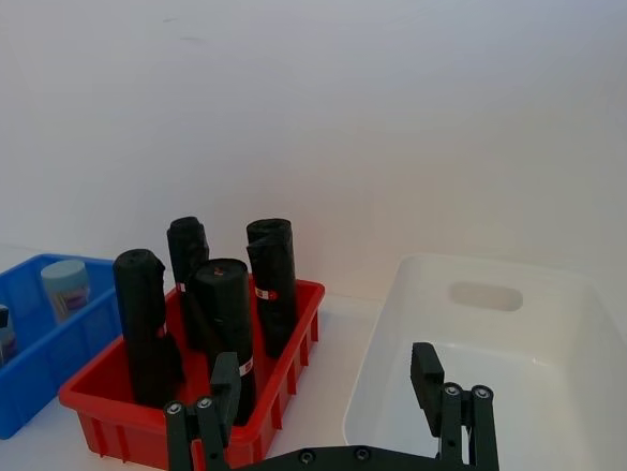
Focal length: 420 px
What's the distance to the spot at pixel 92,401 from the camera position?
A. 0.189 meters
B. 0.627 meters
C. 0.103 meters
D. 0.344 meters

D. 0.344 meters

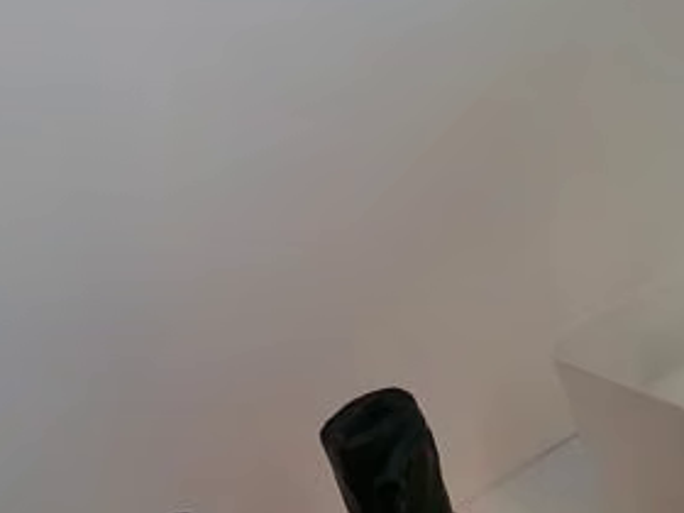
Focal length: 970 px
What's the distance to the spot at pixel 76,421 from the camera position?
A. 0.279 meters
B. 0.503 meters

B. 0.503 meters

